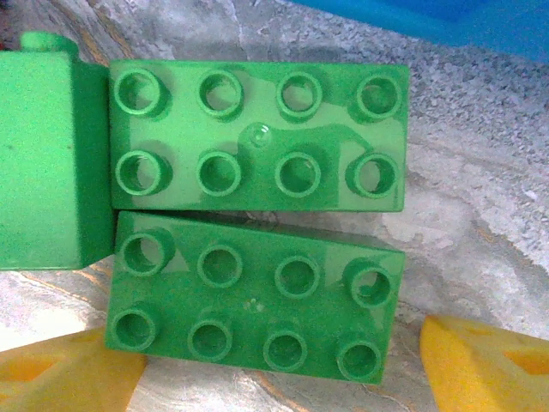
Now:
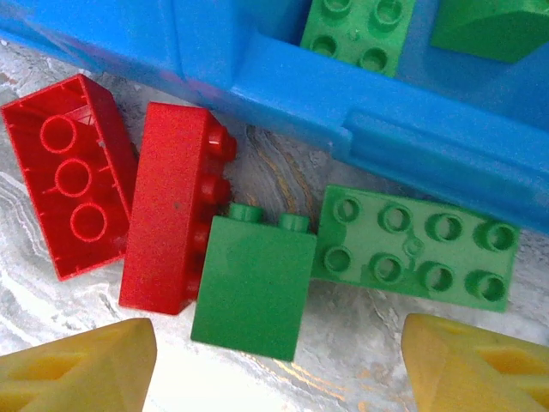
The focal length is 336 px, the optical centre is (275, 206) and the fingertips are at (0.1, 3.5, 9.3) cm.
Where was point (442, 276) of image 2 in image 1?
[301, 168]
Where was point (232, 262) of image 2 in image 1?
out of view
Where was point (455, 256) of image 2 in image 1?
[318, 137]
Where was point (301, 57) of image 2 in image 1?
out of view
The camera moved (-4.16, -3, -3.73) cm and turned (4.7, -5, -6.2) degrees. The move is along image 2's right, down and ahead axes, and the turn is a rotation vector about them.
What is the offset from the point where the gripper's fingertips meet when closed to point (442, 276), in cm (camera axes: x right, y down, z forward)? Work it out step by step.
Match in image 1: (301, 168)
Lens distortion: small
With the camera's turn undone = (301, 168) rotated by (-4.7, 5, 6.2) degrees = (333, 200)
Shift in x = 333 - 442 = -109 px
Pixels from centre = 333 - 275 = 58 px
Depth = (focal length * move right - pixels from centre * move ahead) / shift = (336 * (-4.16) - 58 * (-3.73)) / (-109) = (-1397.76 - (-216.34)) / (-109) = -1181.42 / (-109) = 10.8 cm
Right of the camera = (x - centre x) * depth / focal length = (442 - 275) * 10.8 / 336 = 5.4 cm
Down from the camera = (y - centre y) * depth / focal length = (276 - 206) * 10.8 / 336 = 2.2 cm
Offset = (right, down, depth) - fingertips = (5.4, 2.2, 10.8) - (0.1, 3.5, 9.3) = (5.3, -1.3, 1.5) cm
Between the fingers? no
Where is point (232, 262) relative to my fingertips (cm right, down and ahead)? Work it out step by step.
Match in image 1: out of view, so can't triangulate
Estimated depth: about 9.9 cm
Right of the camera = (x - centre x) * depth / focal length = (232 - 275) * 9.9 / 336 = -1.3 cm
Down from the camera = (y - centre y) * depth / focal length = (262 - 206) * 9.9 / 336 = 1.6 cm
Offset = (right, down, depth) - fingertips = (-1.3, 1.6, 9.9) - (0.1, 3.5, 9.3) = (-1.4, -1.9, 0.6) cm
Between the fingers? maybe
